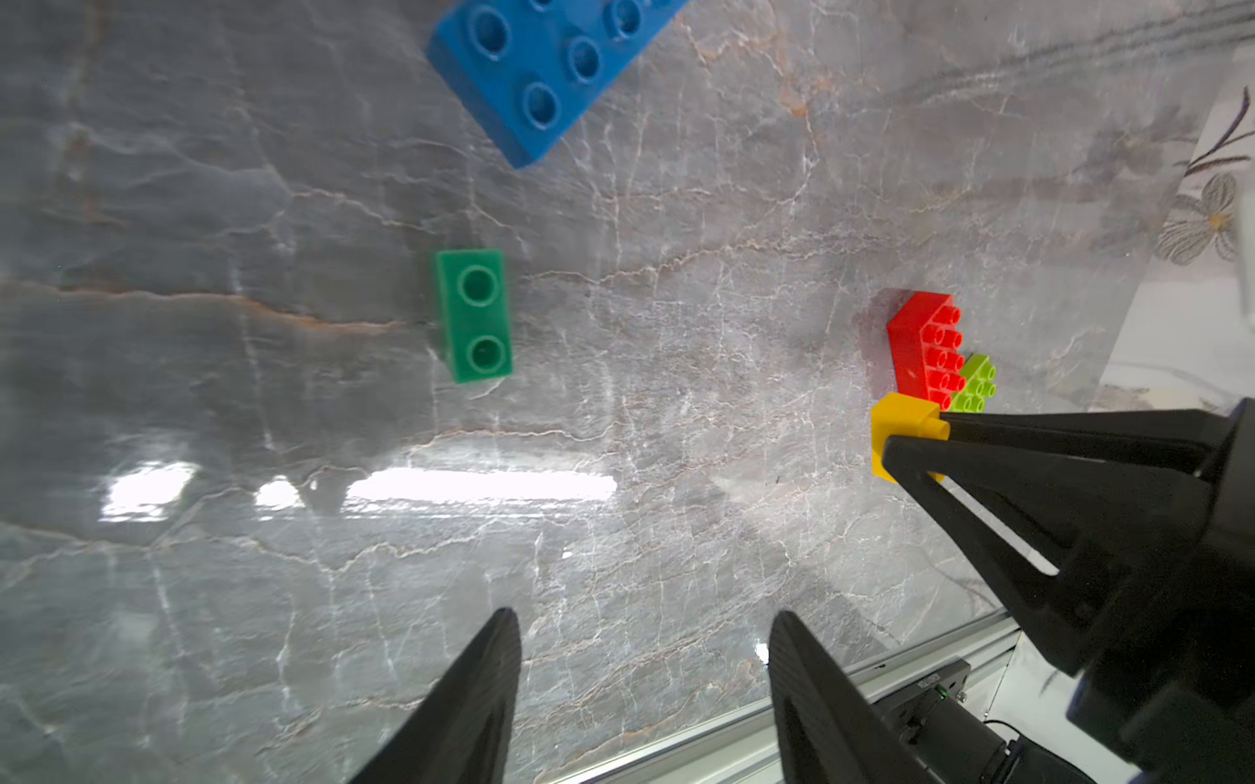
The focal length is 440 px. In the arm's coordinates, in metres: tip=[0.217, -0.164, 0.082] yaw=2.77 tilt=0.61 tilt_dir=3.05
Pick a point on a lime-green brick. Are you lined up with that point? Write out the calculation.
Lime-green brick: pixel (477, 352)
Where the gripper would land if lowered vertically: (522, 488)
Offset right in the image ≈ -0.015 m
Offset up in the image ≈ 0.051 m
Image right, in the arm's axes = (cos(yaw), sin(yaw)) = (cos(2.77), sin(2.77)) = (-0.932, 0.363)
Image up, in the arm's axes = (-sin(yaw), cos(yaw)) = (-0.363, -0.932)
Move = offset right × image right + offset up × image up = -0.015 × (-0.932, 0.363) + 0.051 × (-0.363, -0.932) = (-0.005, -0.053) m
Goal = tip + move = (0.217, -0.164) + (-0.005, -0.053) = (0.212, -0.217) m
Distance to move = √((-0.005)² + (-0.053)²) = 0.053 m
Lined up (within 0.02 m)? 0.053 ≥ 0.02, so no
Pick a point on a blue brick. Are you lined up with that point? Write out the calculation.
Blue brick: pixel (529, 58)
Where the gripper would land if lowered vertically: (522, 488)
Offset right in the image ≈ 0.004 m
Offset up in the image ≈ 0.115 m
Image right, in the arm's axes = (cos(yaw), sin(yaw)) = (cos(2.77), sin(2.77)) = (-0.932, 0.363)
Image up, in the arm's axes = (-sin(yaw), cos(yaw)) = (-0.363, -0.932)
Move = offset right × image right + offset up × image up = 0.004 × (-0.932, 0.363) + 0.115 × (-0.363, -0.932) = (-0.045, -0.106) m
Goal = tip + move = (0.217, -0.164) + (-0.045, -0.106) = (0.172, -0.270) m
Distance to move = √((-0.045)² + (-0.106)²) = 0.115 m
Lined up (within 0.02 m)? 0.115 ≥ 0.02, so no
